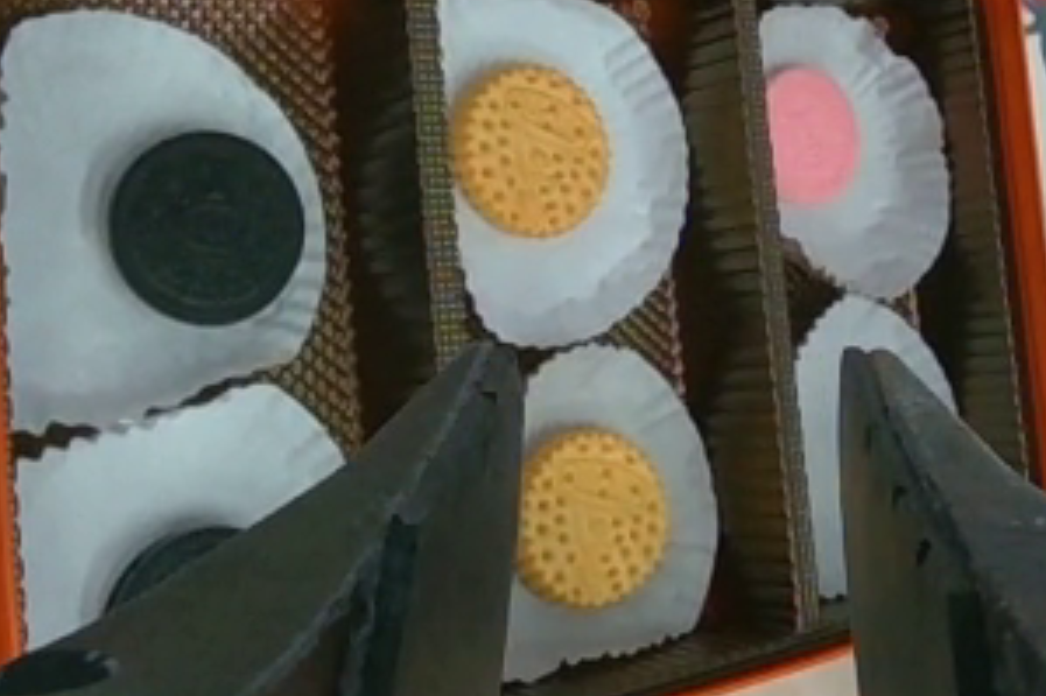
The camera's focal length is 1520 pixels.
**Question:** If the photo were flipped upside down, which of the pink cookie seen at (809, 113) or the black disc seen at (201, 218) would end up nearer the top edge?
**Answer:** the black disc

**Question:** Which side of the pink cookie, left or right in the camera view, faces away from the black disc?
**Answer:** right

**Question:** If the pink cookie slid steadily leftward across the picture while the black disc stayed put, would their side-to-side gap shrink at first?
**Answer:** yes

